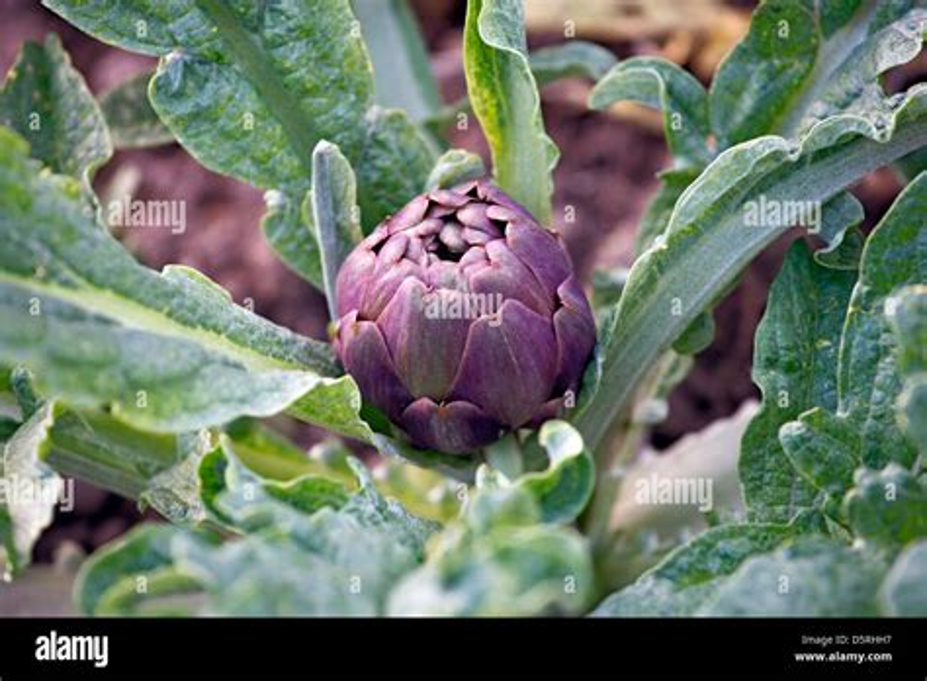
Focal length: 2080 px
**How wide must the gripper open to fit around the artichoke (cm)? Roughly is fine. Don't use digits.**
eight centimetres

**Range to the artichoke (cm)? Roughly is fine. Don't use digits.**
sixty-six centimetres

